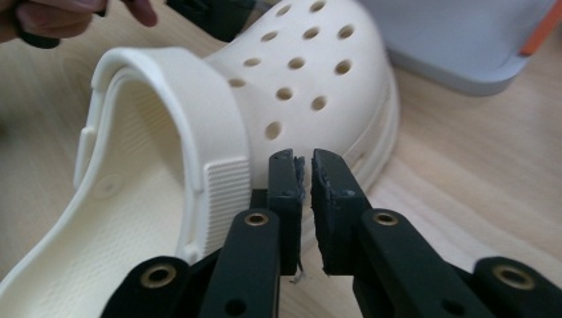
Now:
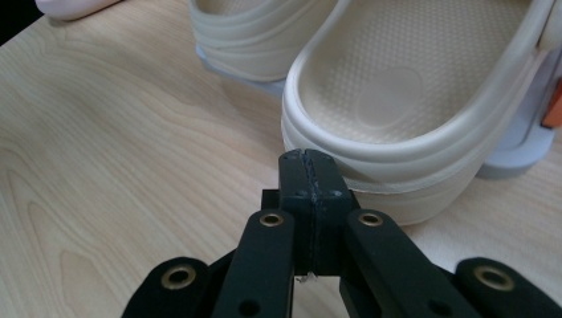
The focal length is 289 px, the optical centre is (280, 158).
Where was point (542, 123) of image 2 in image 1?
[521, 52]
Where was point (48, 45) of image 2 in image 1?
out of view
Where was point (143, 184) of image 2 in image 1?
hidden
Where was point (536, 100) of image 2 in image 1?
[520, 36]
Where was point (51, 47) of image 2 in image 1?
out of view
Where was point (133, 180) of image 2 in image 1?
hidden
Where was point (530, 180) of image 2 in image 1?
[503, 98]
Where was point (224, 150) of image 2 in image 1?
hidden
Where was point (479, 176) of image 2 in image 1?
[464, 94]
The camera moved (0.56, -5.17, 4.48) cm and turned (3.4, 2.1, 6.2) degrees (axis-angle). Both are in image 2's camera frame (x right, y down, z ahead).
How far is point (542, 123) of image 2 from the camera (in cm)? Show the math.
Match in image 1: (521, 52)
Lens distortion: small
With the camera's turn undone = (521, 52) rotated by (-3.4, -2.1, -6.2) degrees = (488, 50)
Parallax in y = 50 - 123 = -73 px
Pixels from centre = 50 - 158 = -108 px
Depth = (focal length * move down - pixels from centre * move ahead) / parallax = (289 * (-5.17) - (-108) * 4.48) / (-73) = (-1494.13 - (-483.84)) / (-73) = -1010.29 / (-73) = 13.8 cm
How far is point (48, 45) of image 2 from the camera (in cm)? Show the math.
Match in image 1: out of view, so can't triangulate
Depth by eye ~ 32.3 cm
